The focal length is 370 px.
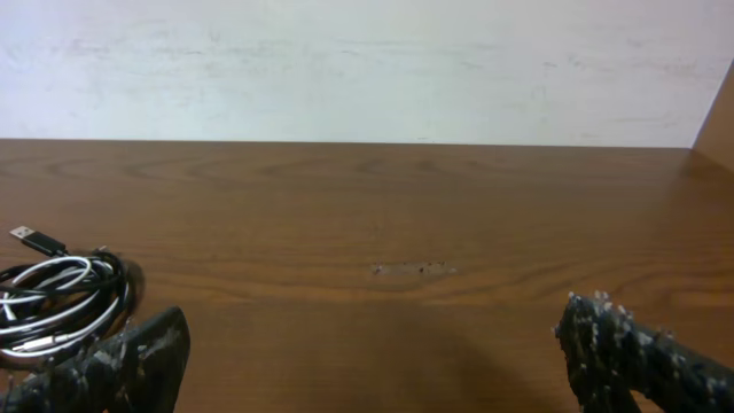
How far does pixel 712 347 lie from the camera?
0.290 metres

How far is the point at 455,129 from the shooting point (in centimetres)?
61.0

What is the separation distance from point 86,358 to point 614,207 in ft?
1.780

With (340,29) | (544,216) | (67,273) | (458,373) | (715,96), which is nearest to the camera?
(458,373)

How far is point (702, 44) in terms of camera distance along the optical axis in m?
0.541

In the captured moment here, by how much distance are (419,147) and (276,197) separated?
0.856ft

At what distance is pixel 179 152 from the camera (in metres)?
0.567

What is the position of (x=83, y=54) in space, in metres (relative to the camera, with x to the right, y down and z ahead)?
(-0.417, -0.224, 0.548)

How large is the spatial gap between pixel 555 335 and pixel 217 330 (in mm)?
270

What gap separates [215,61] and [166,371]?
0.560m

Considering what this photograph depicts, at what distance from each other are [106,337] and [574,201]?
517 millimetres

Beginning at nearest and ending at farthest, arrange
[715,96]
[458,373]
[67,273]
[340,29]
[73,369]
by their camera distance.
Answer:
[73,369], [458,373], [67,273], [340,29], [715,96]

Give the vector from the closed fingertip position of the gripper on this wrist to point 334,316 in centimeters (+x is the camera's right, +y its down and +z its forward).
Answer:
(-2.4, 5.8, 21.4)

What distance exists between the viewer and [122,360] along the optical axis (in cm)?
7.1

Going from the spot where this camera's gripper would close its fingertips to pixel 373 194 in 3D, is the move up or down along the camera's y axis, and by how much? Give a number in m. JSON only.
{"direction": "up", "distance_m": 0.048}

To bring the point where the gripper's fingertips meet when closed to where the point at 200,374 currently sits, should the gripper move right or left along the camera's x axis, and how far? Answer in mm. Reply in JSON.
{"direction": "left", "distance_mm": 115}

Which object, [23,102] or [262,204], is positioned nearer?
[262,204]

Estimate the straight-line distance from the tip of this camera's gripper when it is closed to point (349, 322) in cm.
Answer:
21.8

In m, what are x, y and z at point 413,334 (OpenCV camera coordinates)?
(0.040, 0.103, 0.295)

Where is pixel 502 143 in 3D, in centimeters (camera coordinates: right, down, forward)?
(23.4, -10.2, 62.3)

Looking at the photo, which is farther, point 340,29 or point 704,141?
point 704,141

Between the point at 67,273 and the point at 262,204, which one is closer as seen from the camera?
the point at 67,273

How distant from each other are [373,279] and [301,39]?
1.239 feet

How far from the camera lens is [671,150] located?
2.037 feet

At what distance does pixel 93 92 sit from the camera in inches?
22.70

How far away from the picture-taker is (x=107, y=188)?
47.2 cm

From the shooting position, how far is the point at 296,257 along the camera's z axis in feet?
1.214
